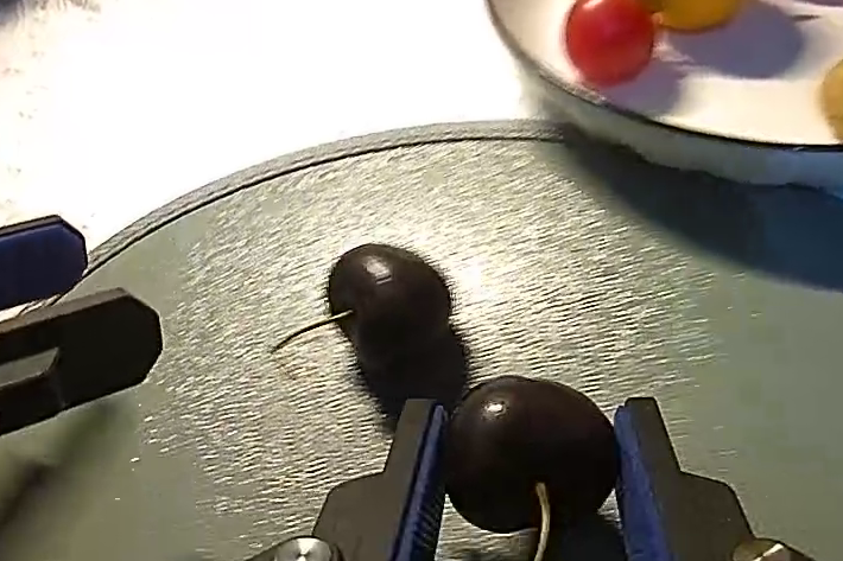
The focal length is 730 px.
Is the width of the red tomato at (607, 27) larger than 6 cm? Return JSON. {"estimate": false}
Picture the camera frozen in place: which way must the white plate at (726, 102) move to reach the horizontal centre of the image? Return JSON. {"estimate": "left"}
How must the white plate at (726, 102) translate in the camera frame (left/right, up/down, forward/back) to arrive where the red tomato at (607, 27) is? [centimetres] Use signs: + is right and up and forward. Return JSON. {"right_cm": -3.4, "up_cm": 2.0, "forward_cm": -0.5}
